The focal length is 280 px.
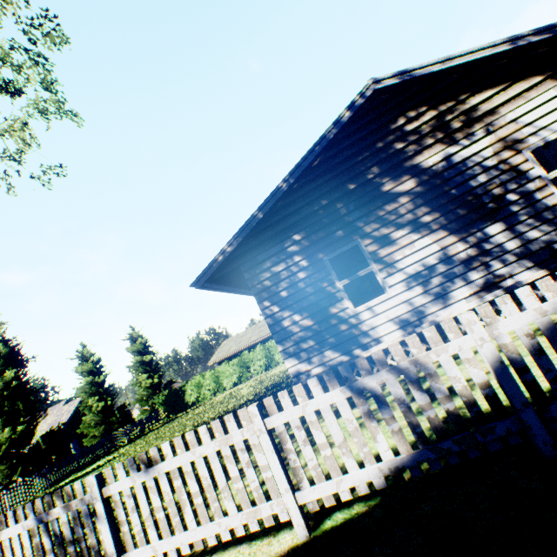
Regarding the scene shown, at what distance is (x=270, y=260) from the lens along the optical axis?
7.52 meters

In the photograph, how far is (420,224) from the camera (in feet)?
21.8

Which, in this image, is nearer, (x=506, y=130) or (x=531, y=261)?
(x=531, y=261)

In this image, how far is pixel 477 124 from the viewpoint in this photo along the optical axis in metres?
6.55

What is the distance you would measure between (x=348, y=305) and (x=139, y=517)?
211 inches

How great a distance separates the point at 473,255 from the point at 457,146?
104 inches

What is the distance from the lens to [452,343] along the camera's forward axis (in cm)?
275

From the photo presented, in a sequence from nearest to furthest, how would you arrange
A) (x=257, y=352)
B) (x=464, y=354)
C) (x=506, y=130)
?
(x=464, y=354) → (x=506, y=130) → (x=257, y=352)

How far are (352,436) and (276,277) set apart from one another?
4.87 m

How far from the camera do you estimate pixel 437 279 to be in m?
6.43

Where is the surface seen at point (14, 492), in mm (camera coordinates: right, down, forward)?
(-16509, 13354, 17406)

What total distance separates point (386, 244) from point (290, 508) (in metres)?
5.64

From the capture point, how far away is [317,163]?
24.5ft

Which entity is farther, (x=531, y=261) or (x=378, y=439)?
(x=531, y=261)

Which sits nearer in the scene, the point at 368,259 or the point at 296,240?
the point at 368,259

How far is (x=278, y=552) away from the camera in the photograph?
290 centimetres

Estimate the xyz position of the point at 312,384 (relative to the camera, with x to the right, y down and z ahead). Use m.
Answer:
(0.37, 1.18, 3.11)

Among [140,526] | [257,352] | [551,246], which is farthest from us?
[257,352]

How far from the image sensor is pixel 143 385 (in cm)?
3394

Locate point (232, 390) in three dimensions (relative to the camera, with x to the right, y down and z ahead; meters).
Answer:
(-4.32, 10.57, 26.33)

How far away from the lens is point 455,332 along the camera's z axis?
2.79 meters

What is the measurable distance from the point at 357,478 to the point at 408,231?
5508mm

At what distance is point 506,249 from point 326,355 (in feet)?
15.3
